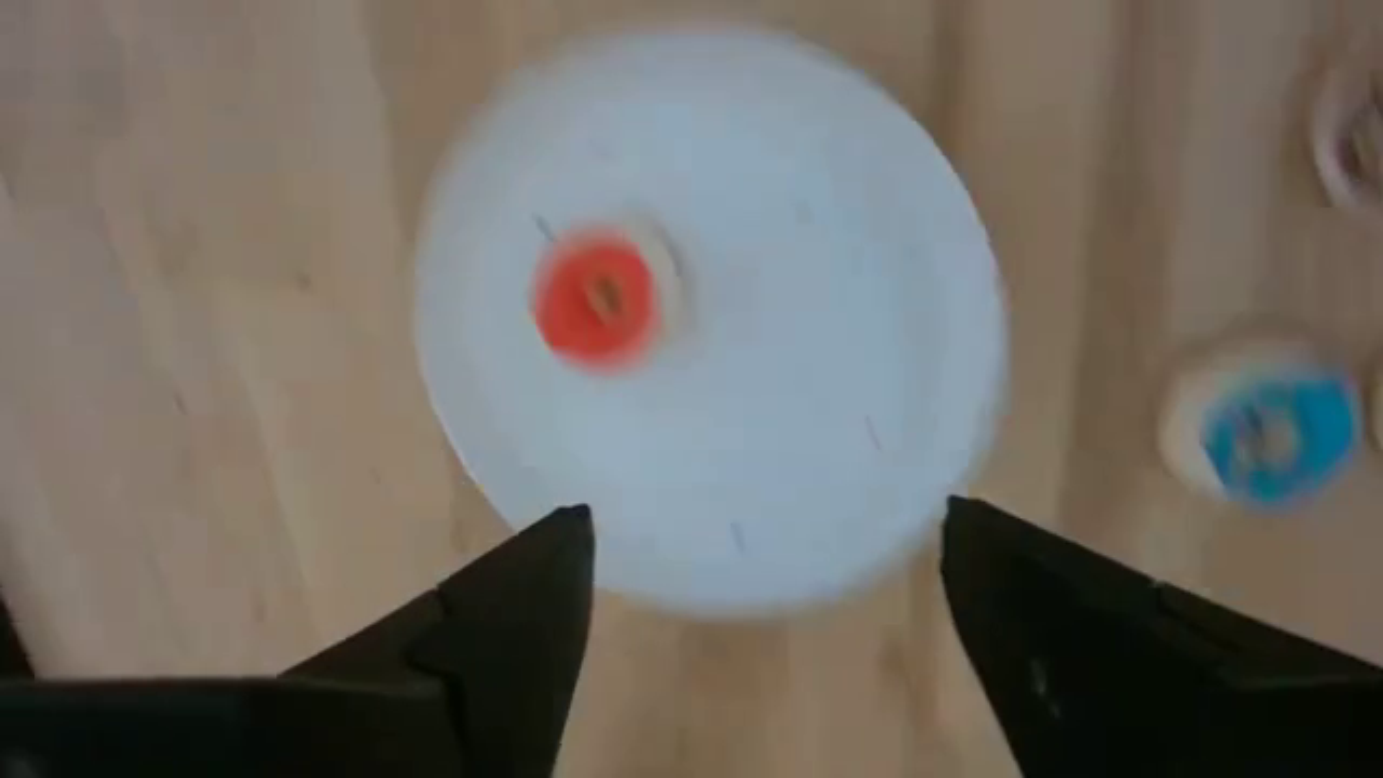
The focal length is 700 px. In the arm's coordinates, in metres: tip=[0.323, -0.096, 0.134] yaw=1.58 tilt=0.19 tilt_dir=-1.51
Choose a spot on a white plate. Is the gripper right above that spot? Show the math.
White plate: at (822, 390)
Spot straight below the gripper: (805, 318)
Gap right in the image ≈ 0.007 m
Gap up in the image ≈ -0.024 m
Image right, in the arm's axes = (cos(yaw), sin(yaw)) = (cos(1.58), sin(1.58)) = (-0.009, 1.000)
Image up, in the arm's axes = (-sin(yaw), cos(yaw)) = (-1.000, -0.009)
Move = gap right · image right + gap up · image up = 0.007 · (-0.009, 1.000) + (-0.024) · (-1.000, -0.009) = (0.024, 0.007) m
Target = tip + move = (0.323, -0.096) + (0.024, 0.007) = (0.347, -0.089) m
Length of the move = √(0.024² + 0.007²) = 0.025 m
Lined up (within 0.02 m)? 0.025 ≥ 0.02, so no
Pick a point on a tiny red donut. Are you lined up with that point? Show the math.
Tiny red donut: at (595, 299)
Spot straight below the gripper: (805, 318)
Gap right in the image ≈ -0.068 m
Gap up in the image ≈ 0.006 m
Image right, in the arm's axes = (cos(yaw), sin(yaw)) = (cos(1.58), sin(1.58)) = (-0.009, 1.000)
Image up, in the arm's axes = (-sin(yaw), cos(yaw)) = (-1.000, -0.009)
Move = gap right · image right + gap up · image up = -0.068 · (-0.009, 1.000) + 0.006 · (-1.000, -0.009) = (-0.005, -0.068) m
Target = tip + move = (0.323, -0.096) + (-0.005, -0.068) = (0.318, -0.164) m
Length of the move = √((-0.005)² + (-0.068)²) = 0.068 m
Lined up (within 0.02 m)? 0.068 ≥ 0.02, so no
